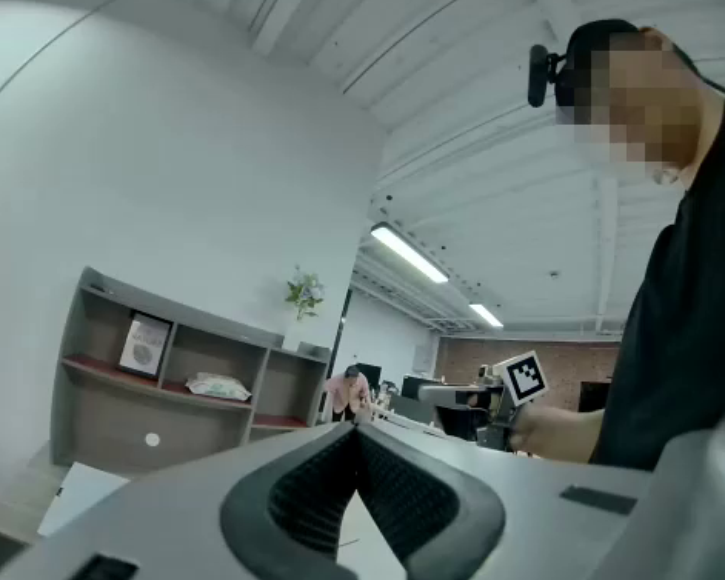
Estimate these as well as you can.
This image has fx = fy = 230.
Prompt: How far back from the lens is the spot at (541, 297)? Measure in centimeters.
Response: The camera is 318.1 centimetres from the spot at (541, 297).

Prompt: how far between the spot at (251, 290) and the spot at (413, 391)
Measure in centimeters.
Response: approx 261.9 centimetres

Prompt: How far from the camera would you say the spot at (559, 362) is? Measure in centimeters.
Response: Close to 363.8 centimetres.

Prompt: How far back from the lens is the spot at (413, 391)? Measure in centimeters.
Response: About 282.9 centimetres from the camera.

